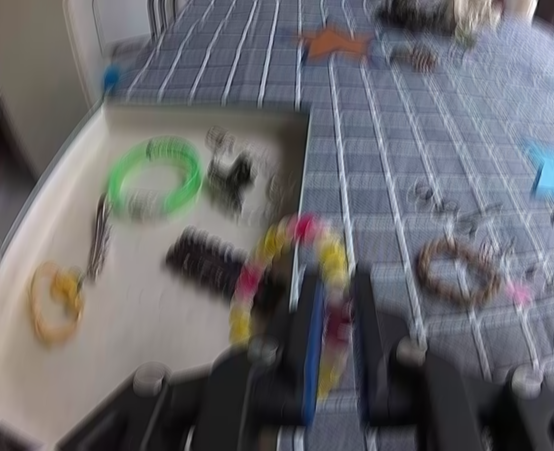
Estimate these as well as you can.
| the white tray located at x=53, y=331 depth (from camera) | 213 mm. |
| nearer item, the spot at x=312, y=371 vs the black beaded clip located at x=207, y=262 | The spot at x=312, y=371. |
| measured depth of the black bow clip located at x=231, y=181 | 272 mm. |
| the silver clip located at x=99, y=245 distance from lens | 249 mm. |
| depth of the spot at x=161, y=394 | 72 mm. |
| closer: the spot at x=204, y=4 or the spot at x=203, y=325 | The spot at x=203, y=325. |
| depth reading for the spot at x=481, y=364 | 196 mm. |
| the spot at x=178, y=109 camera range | 320 mm. |
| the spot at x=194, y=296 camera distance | 232 mm. |
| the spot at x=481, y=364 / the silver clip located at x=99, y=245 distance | 270 mm. |
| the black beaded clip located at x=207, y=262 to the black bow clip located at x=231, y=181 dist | 66 mm. |
